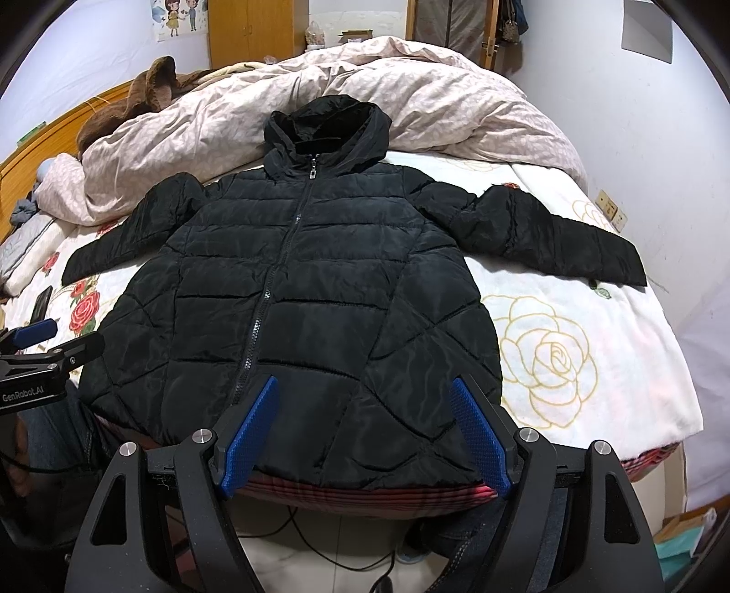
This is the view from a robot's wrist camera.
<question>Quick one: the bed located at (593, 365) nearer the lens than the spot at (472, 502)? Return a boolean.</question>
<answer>False</answer>
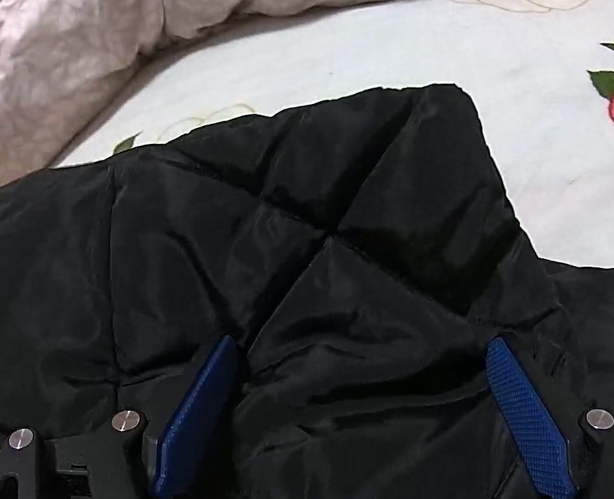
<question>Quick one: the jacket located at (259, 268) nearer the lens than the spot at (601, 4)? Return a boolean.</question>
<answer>True</answer>
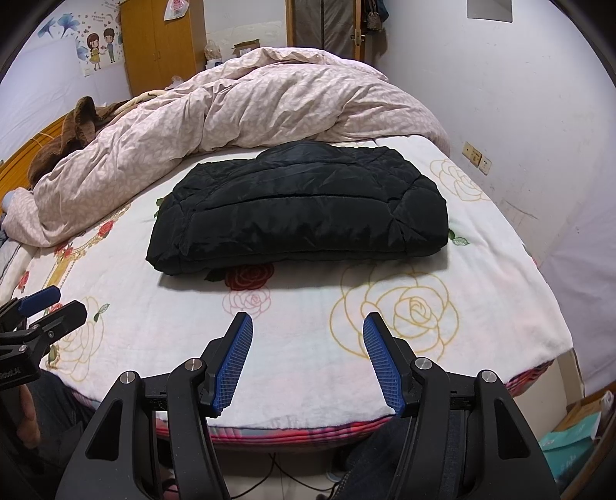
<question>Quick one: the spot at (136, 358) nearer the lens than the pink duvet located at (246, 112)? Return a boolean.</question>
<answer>True</answer>
